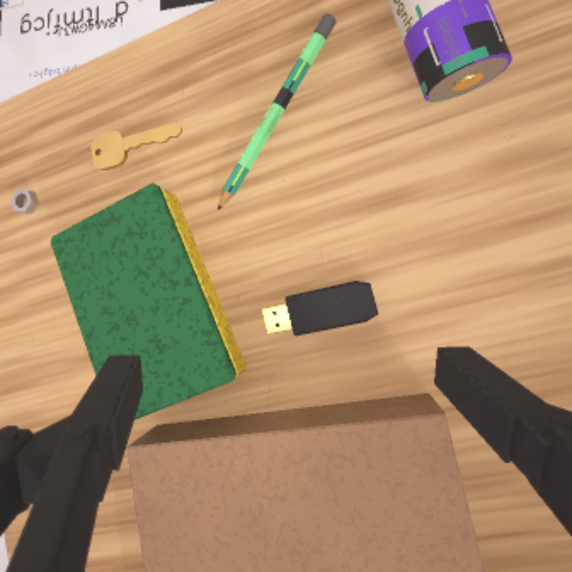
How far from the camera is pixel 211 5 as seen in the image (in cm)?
22.0

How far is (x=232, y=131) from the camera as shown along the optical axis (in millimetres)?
218

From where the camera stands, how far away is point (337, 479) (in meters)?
0.177

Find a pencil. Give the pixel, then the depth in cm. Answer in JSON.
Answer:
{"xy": [278, 108], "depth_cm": 20.8}

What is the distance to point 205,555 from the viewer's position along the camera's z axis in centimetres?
18.4

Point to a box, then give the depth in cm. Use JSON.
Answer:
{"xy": [317, 571], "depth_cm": 17.8}

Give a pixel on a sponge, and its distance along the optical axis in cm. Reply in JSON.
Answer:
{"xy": [148, 298], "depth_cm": 19.5}

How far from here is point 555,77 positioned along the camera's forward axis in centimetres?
20.1

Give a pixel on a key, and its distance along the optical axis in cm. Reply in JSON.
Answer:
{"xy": [121, 145], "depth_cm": 22.2}

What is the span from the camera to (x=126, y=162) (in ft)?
0.738

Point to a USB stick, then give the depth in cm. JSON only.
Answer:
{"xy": [322, 308], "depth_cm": 20.5}

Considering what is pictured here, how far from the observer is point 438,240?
0.678 feet

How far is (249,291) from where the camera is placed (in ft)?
0.711

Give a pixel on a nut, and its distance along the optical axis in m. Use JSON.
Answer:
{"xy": [21, 198], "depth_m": 0.230}
